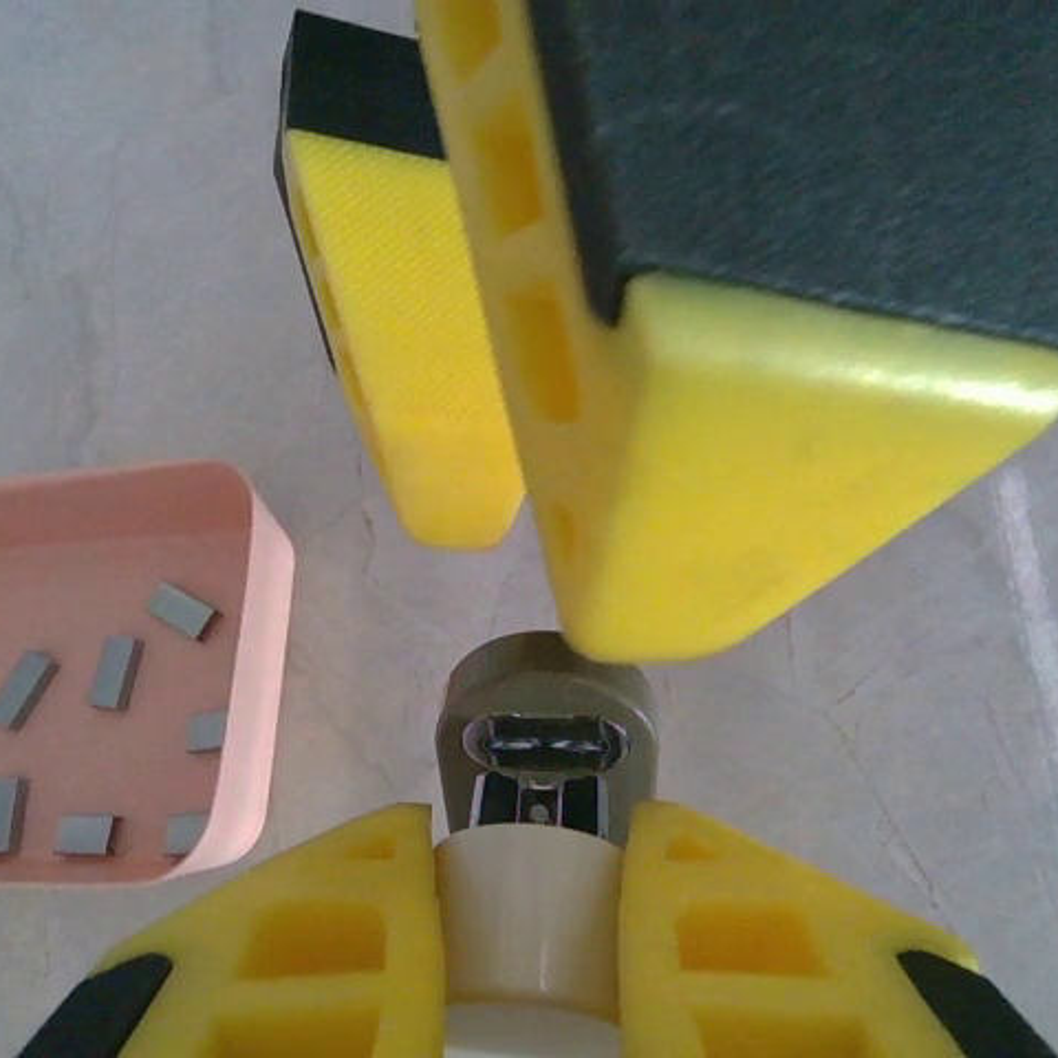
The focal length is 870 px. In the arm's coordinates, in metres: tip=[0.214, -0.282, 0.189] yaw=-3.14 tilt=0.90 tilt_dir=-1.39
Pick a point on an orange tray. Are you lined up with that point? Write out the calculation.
Orange tray: pixel (263, 640)
Where the gripper would land if it went straight down: (664, 898)
Offset right in the picture: about -0.119 m
Offset up in the picture: about 0.077 m
Picture right, in the arm's axes = (cos(yaw), sin(yaw)) = (cos(-3.14), sin(-3.14)) = (-1.000, -0.002)
Picture up, in the arm's axes = (-sin(yaw), cos(yaw)) = (0.002, -1.000)
Move = offset right * picture right + offset up * picture up = -0.119 * (-1.000, -0.002) + 0.077 * (0.002, -1.000) = (0.119, -0.077) m
Target = tip + move = (0.214, -0.282) + (0.119, -0.077) = (0.333, -0.359) m
Distance to move = sqrt(0.119^2 + (-0.077)^2) = 0.142 m
Lined up (within 0.02 m)? 0.142 >= 0.02, so no
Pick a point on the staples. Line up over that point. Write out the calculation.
Staples: pixel (23, 691)
Where the gripper would land if it went straight down: (664, 898)
Offset right in the picture: about -0.220 m
Offset up in the picture: about 0.070 m
Picture right, in the arm's axes = (cos(yaw), sin(yaw)) = (cos(-3.14), sin(-3.14)) = (-1.000, -0.002)
Picture up, in the arm's axes = (-sin(yaw), cos(yaw)) = (0.002, -1.000)
Move = offset right * picture right + offset up * picture up = -0.220 * (-1.000, -0.002) + 0.070 * (0.002, -1.000) = (0.220, -0.070) m
Target = tip + move = (0.214, -0.282) + (0.220, -0.070) = (0.434, -0.352) m
Distance to move = sqrt(0.220^2 + (-0.070)^2) = 0.231 m
Lined up before the move (within 0.02 m)? 0.231 >= 0.02, so no
